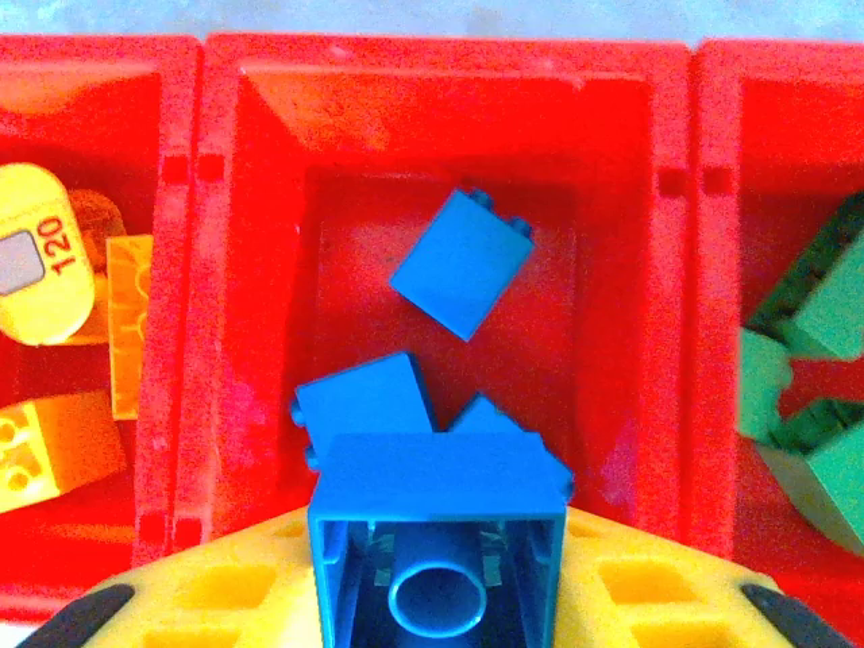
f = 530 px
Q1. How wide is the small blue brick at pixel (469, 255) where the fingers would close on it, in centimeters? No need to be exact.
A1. about 3 centimeters

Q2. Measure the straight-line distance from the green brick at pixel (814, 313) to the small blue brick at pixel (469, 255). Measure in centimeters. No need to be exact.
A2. about 11 centimeters

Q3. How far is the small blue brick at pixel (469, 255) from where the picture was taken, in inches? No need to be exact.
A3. about 7 inches

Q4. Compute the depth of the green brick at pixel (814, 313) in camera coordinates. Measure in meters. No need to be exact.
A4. about 0.16 meters

